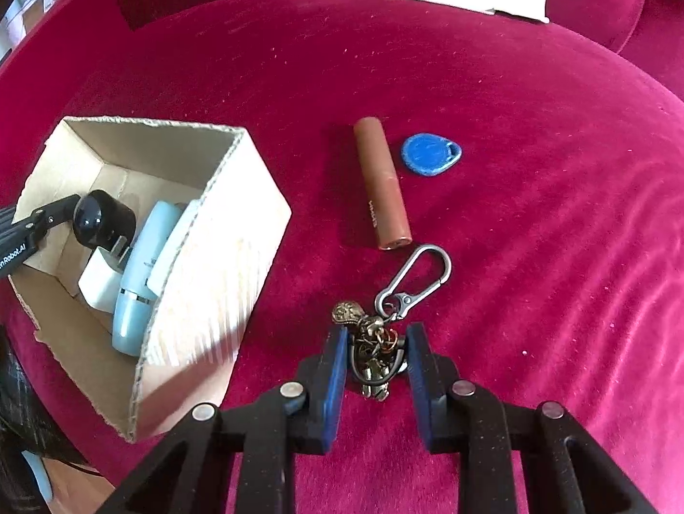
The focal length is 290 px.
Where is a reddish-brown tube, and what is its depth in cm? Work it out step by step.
Pixel: (383, 192)
Edge pixels: (365, 186), (397, 178)
Size in the image = √((397 − 365)² + (186 − 178)²) = 33 px
Actual size ≈ 1.6 cm
Distance from the camera = focal length × actual size ÷ size in the image = 290 × 1.6 ÷ 33 = 14.1 cm
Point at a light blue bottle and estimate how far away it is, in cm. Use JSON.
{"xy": [134, 303], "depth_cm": 11.4}
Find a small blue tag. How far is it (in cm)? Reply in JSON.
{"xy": [429, 155], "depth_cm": 15.6}
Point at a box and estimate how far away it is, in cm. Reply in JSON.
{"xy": [142, 161], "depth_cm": 13.9}
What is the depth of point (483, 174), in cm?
15.8
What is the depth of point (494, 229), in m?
0.149
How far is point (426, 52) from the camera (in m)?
0.187
